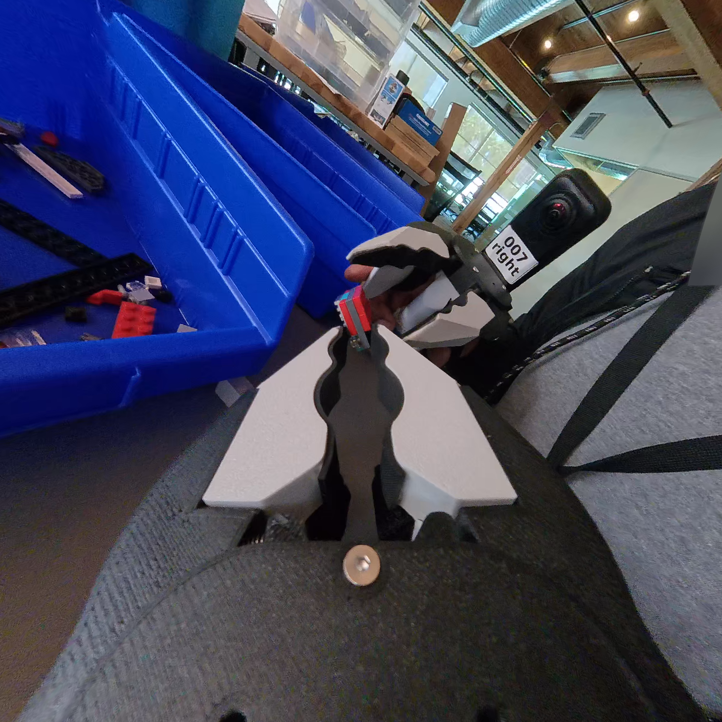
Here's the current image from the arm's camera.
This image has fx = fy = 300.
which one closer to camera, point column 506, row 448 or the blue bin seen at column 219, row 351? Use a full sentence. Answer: Between point column 506, row 448 and the blue bin seen at column 219, row 351, the lens is nearest to point column 506, row 448.
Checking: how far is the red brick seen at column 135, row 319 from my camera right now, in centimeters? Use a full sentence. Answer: In this image, the depth of the red brick seen at column 135, row 319 is roughly 16.7 centimeters.
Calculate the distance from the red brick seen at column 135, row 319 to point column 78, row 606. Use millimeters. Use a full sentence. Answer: The distance separating the red brick seen at column 135, row 319 and point column 78, row 606 is roughly 127 millimeters.
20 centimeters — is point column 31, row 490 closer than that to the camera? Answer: yes
